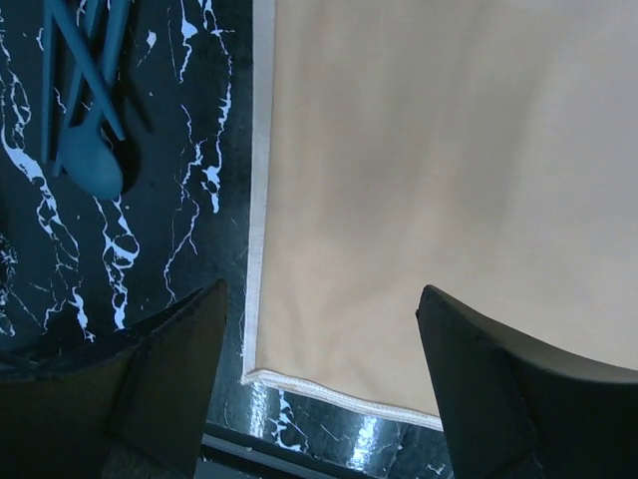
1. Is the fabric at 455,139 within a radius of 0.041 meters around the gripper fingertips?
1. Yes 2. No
2
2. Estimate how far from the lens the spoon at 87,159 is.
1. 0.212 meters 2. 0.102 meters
1
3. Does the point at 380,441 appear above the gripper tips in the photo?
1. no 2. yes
1
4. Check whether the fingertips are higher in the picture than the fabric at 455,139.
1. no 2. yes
1
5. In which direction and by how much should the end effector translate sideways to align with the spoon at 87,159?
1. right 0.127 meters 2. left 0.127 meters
2
